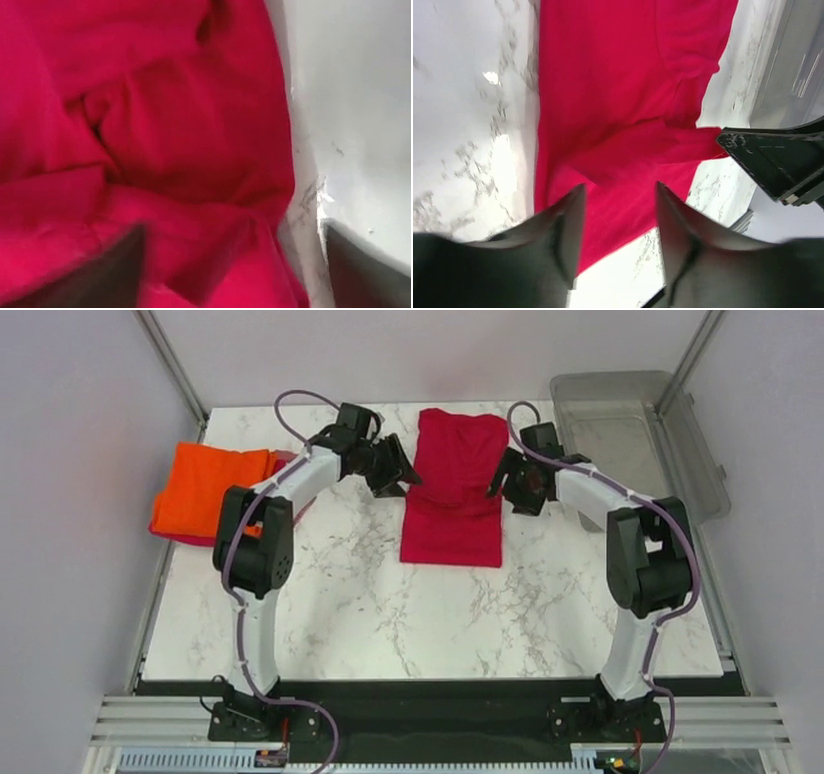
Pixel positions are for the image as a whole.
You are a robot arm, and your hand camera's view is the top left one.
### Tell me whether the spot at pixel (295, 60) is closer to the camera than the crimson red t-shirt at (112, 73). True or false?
true

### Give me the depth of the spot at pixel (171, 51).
About 17.4 centimeters from the camera.

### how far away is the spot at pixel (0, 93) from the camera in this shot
23.4 centimeters from the camera.

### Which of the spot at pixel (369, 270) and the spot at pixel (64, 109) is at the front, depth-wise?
The spot at pixel (369, 270), by the look of it.

